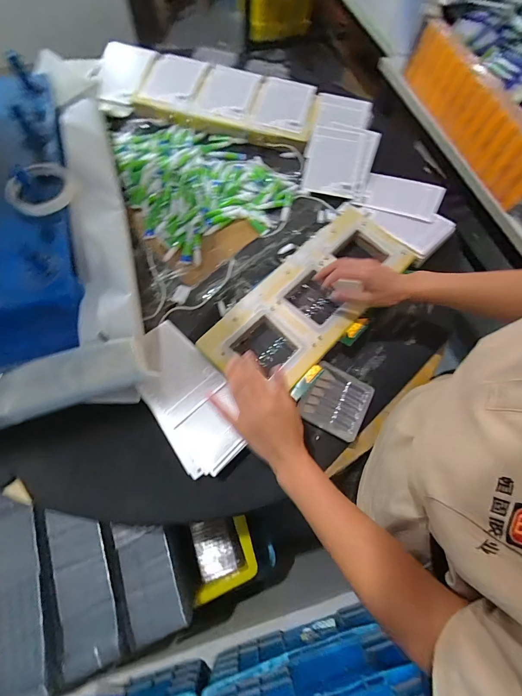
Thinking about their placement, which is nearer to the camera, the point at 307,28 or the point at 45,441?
the point at 45,441

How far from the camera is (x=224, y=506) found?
19.57 inches

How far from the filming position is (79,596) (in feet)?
1.773

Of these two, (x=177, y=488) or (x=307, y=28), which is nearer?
(x=177, y=488)

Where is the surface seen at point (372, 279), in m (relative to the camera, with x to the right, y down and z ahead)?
(0.174, -0.106, 0.509)

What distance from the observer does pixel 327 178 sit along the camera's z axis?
71.8cm

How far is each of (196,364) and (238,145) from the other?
549 mm

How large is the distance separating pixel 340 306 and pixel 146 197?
45.1 centimetres

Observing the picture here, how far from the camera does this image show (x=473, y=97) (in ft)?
2.445

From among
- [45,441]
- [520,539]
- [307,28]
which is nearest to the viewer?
[520,539]

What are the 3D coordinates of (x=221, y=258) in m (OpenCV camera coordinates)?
(-0.077, -0.177, 0.649)

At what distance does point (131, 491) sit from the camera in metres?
0.483

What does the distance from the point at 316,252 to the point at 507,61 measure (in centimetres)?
69.6

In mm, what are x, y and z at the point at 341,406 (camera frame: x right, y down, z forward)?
(135, 97, 545)

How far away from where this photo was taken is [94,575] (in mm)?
554

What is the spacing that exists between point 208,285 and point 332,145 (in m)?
0.436

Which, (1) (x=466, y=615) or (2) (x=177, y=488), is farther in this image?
(2) (x=177, y=488)

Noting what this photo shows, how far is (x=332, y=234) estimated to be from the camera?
628 mm

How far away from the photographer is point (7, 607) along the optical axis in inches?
21.22

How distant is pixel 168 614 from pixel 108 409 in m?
0.346

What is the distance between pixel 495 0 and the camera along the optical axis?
803mm

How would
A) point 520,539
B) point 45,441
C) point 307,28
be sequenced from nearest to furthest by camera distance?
point 520,539, point 45,441, point 307,28

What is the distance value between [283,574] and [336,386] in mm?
575
